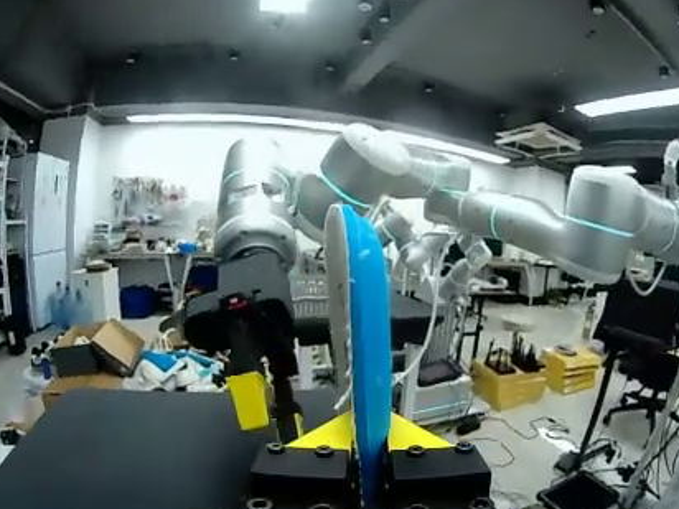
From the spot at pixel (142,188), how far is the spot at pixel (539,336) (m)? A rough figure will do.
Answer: 5.6
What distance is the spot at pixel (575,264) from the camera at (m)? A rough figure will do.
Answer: 0.5
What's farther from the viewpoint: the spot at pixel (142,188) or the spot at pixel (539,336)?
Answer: spot at pixel (142,188)
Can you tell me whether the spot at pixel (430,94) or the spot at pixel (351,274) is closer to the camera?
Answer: spot at pixel (351,274)
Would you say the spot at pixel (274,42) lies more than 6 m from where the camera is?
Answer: no
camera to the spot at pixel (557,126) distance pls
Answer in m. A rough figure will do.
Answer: 4.2
